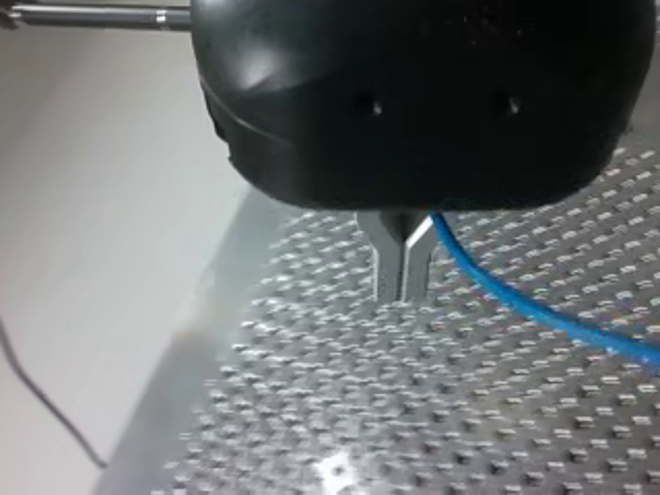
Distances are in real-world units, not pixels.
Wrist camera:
* **Distance (point x=225, y=324, point x=248, y=401):** 7 cm
* **point x=225, y=324 camera range:** 47 cm
* **range to point x=27, y=401:** 49 cm
